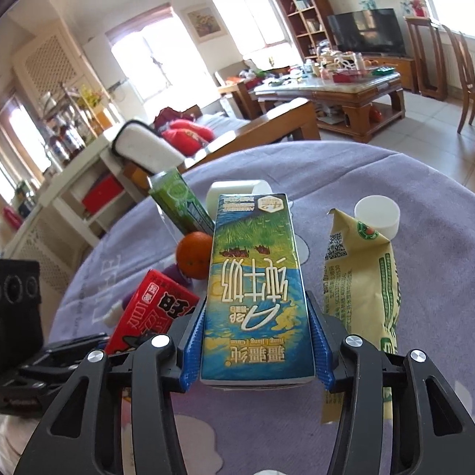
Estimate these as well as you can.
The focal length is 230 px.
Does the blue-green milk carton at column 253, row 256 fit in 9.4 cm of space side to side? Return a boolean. True
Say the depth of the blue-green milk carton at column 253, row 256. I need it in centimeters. 12.0
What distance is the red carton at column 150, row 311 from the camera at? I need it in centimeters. 12.2
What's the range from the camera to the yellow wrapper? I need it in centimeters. 11.2
